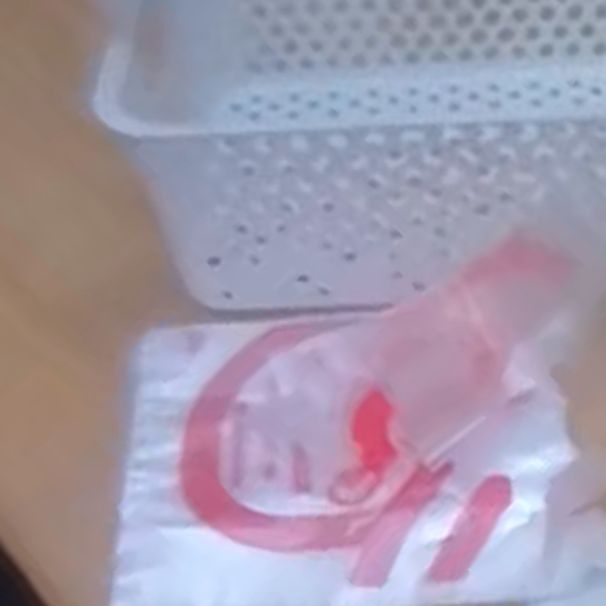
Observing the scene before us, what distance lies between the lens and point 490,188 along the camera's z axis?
1.929ft

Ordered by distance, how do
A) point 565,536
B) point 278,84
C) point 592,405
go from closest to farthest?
1. point 565,536
2. point 592,405
3. point 278,84

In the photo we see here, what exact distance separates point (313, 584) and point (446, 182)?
0.240 metres

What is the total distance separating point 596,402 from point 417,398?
0.285 feet

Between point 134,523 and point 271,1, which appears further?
point 271,1

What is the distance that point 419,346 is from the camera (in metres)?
0.479

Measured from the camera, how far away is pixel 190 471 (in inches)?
18.93

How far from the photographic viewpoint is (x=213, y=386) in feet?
1.670

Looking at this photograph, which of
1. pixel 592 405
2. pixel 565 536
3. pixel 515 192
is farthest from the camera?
pixel 515 192

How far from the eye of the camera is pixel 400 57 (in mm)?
646

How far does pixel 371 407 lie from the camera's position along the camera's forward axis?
49.3 centimetres

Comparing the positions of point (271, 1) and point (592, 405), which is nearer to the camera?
point (592, 405)

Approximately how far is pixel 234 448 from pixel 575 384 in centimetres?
14.8

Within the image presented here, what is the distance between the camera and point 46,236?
632mm

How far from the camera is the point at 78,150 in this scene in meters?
0.639

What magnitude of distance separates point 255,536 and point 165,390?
86mm

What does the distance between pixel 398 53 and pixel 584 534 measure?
0.313 metres

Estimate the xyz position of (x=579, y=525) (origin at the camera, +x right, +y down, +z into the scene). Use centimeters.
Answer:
(10.4, 8.4, 43.5)

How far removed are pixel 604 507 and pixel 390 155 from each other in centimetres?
24.2

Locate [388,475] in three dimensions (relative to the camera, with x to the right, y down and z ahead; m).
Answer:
(0.035, 0.070, 0.469)

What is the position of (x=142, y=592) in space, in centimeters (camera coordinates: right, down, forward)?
(-6.1, 11.0, 44.6)

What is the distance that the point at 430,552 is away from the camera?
1.459 feet

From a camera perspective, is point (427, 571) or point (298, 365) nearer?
point (427, 571)
